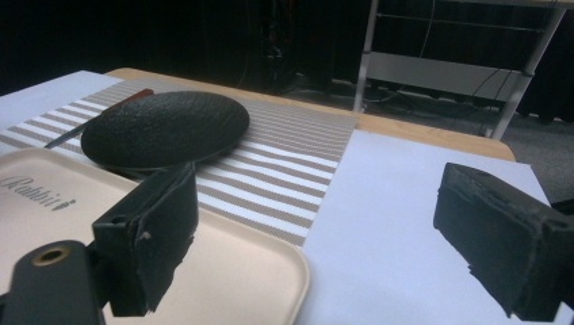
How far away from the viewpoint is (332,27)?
159.4cm

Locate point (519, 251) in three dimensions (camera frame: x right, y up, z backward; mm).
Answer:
(52, -20, -66)

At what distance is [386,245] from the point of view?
0.860 ft

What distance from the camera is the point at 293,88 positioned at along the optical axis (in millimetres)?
2166

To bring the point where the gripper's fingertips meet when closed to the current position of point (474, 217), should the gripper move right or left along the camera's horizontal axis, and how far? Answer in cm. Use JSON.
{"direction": "right", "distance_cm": 4.2}

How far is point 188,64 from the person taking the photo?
1617mm

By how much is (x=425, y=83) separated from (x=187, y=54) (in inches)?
51.14

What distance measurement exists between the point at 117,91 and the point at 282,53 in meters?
1.63

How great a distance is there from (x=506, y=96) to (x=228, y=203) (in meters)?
1.67

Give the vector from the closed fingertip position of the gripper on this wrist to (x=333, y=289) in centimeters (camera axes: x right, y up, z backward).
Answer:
(2.8, -9.2, -11.6)

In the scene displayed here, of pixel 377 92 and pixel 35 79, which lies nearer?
pixel 35 79

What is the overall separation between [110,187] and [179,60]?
4.811 ft

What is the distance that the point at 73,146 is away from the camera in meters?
0.38

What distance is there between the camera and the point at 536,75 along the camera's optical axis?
5.546 ft

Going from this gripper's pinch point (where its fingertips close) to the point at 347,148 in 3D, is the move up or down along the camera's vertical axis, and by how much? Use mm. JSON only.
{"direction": "up", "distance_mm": 25}

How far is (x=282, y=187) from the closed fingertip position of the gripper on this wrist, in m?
0.21

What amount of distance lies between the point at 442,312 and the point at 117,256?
232mm

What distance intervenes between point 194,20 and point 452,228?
5.483 ft

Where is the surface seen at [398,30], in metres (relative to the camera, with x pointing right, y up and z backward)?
(0.649, 0.763, -1.695)

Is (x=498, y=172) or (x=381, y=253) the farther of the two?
(x=498, y=172)

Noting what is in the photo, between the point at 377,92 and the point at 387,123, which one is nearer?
the point at 387,123

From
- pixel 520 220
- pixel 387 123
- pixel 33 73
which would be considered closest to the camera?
pixel 520 220

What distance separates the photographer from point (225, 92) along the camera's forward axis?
0.57 metres

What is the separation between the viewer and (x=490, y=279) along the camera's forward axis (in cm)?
7.4

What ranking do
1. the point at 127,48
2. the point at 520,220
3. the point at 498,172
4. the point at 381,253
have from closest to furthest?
the point at 520,220 < the point at 381,253 < the point at 498,172 < the point at 127,48

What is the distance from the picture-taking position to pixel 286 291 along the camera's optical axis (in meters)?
0.22

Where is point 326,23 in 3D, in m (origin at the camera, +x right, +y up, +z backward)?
(0.226, 0.774, -1.638)
